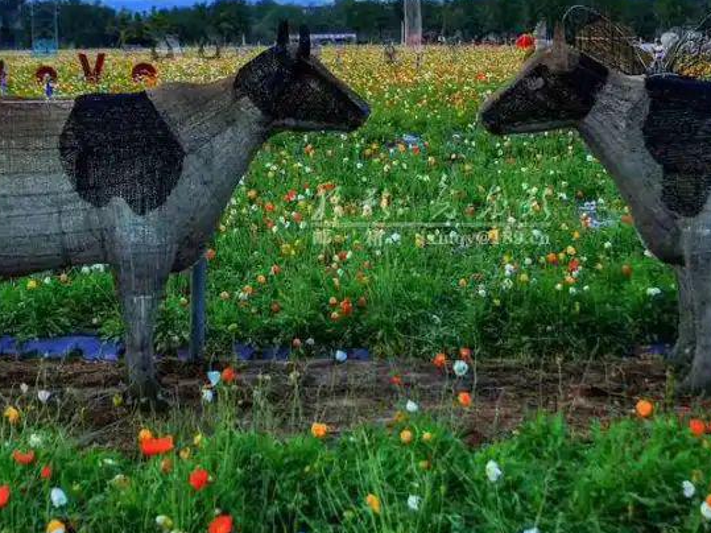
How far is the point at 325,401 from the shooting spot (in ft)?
20.1

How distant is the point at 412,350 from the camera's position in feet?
22.8

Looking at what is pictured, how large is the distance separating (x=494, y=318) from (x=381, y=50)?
97.2 ft

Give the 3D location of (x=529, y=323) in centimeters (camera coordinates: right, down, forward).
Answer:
(117, 38, 714)

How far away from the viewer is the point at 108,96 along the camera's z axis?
19.8 feet

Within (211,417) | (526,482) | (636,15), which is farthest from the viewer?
(636,15)

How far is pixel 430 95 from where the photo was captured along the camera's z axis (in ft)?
58.8

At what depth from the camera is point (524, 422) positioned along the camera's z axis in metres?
5.31

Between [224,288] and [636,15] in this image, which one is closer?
[224,288]

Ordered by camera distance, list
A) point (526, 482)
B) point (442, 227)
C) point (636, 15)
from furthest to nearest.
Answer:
point (636, 15) → point (442, 227) → point (526, 482)

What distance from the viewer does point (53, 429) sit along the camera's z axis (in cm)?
554

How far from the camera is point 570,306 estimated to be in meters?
7.20

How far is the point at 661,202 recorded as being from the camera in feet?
19.1

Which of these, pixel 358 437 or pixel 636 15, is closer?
pixel 358 437

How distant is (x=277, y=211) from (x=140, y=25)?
40.4 meters

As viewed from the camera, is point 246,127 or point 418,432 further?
point 246,127

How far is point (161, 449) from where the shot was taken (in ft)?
13.5

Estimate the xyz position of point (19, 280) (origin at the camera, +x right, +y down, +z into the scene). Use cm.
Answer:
(-262, 10, 844)

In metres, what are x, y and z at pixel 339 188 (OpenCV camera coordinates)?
(-0.16, -0.80, 10.71)

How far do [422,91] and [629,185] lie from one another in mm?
12810

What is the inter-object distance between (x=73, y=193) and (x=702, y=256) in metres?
3.45

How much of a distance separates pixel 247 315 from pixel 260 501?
3017mm

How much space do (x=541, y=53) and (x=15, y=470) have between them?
3484 millimetres
